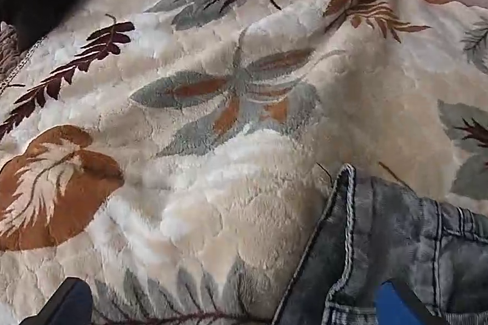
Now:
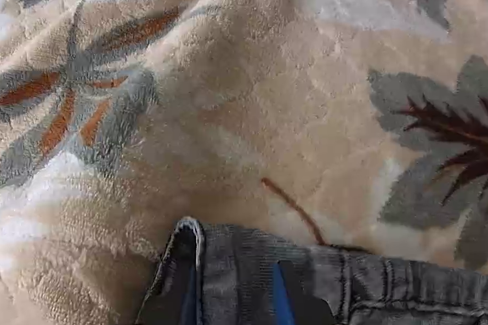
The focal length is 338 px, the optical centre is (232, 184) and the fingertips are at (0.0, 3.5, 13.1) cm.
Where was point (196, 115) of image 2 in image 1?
[343, 115]
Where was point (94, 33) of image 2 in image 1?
[253, 56]
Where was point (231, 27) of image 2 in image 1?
[354, 65]
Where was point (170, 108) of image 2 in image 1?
[329, 108]
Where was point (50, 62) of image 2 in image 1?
[220, 71]
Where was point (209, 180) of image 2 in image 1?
[350, 155]
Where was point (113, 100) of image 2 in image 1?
[292, 98]
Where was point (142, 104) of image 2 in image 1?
[312, 103]
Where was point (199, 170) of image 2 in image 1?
[345, 148]
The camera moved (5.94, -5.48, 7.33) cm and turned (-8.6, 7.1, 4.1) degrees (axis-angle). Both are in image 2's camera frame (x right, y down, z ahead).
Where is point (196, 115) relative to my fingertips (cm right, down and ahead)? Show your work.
In image 1: (343, 115)
Lens distortion: too large to triangulate
Depth ≈ 14.9 cm
Right of the camera = (x − centre x) × depth / focal length = (196 − 232) × 14.9 / 338 = -1.6 cm
Down from the camera = (y − centre y) × depth / focal length = (115 − 184) × 14.9 / 338 = -3.0 cm
From the fingertips = (right, down, depth) − fingertips = (-1.6, -3.0, 14.9) − (0.0, 3.5, 13.1) = (-1.6, -6.5, 1.8) cm
Would closing now pinch that exact spot? no
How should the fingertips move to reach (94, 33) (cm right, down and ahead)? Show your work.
In image 1: (253, 56)
Lens distortion: too large to triangulate
Depth ≈ 17.4 cm
Right of the camera ≈ -8.3 cm
Down from the camera ≈ -9.0 cm
From the fingertips = (right, down, depth) − fingertips = (-8.3, -9.0, 17.4) − (0.0, 3.5, 13.1) = (-8.3, -12.5, 4.3) cm
Would closing now pinch that exact spot? no
